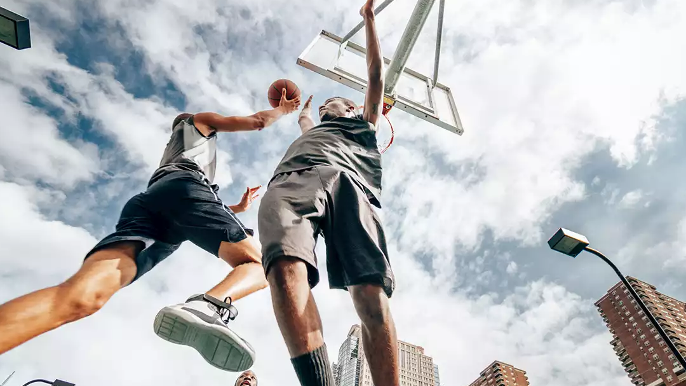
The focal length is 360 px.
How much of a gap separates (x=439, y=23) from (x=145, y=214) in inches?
381

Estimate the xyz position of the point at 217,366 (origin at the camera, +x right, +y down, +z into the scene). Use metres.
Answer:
(-0.64, 0.88, 1.90)

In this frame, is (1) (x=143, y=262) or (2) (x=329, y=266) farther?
(1) (x=143, y=262)

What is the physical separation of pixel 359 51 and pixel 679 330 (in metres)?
101

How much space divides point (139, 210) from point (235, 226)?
64 centimetres

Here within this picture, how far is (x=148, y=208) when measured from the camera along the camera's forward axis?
8.29 ft

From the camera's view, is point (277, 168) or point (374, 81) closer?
point (277, 168)

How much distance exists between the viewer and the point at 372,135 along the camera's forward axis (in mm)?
2751

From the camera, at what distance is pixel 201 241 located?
2501mm

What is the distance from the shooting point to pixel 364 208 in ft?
6.67

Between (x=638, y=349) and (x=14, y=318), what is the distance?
102448 mm

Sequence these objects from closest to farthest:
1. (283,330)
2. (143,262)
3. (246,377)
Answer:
(283,330) → (143,262) → (246,377)

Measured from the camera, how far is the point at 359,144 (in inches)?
103

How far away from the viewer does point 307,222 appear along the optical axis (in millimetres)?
1706

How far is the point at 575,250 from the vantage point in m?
9.17

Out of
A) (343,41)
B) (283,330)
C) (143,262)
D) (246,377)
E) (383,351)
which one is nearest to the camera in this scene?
(283,330)

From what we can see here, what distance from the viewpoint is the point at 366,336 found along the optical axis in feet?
5.89

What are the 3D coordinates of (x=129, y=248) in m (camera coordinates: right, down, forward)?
(-1.32, 0.34, 2.33)

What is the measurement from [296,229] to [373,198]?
832mm

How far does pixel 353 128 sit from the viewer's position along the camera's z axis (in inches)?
106

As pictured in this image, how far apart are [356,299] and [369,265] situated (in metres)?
0.19

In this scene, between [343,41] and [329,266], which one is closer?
[329,266]

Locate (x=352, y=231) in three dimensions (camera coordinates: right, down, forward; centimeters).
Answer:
(5, 20, 189)
